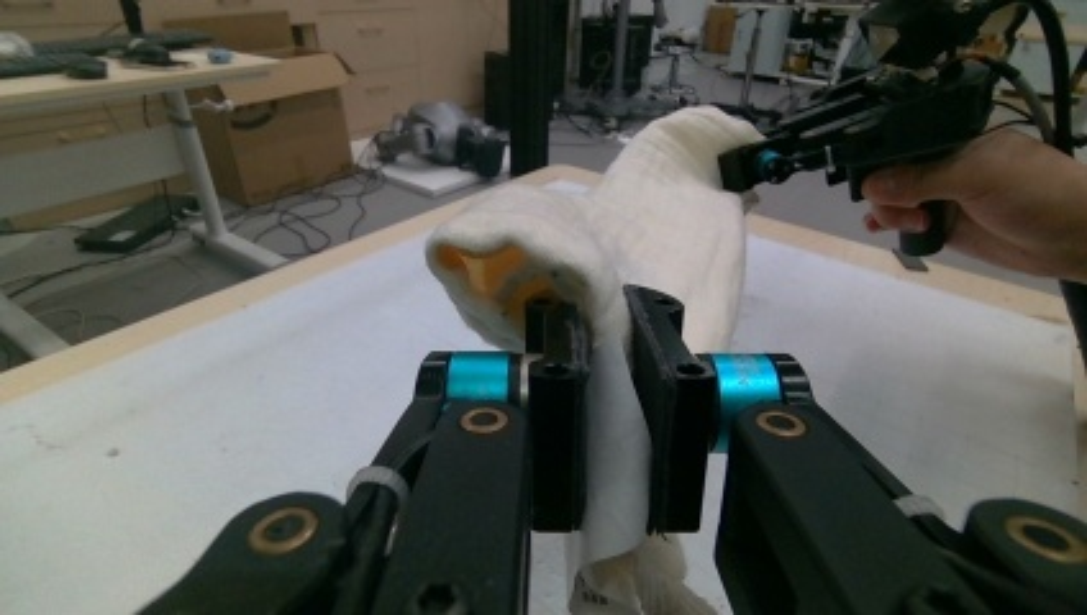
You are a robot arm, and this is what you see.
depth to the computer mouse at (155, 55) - 137.4 cm
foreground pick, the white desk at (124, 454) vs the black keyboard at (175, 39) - The white desk
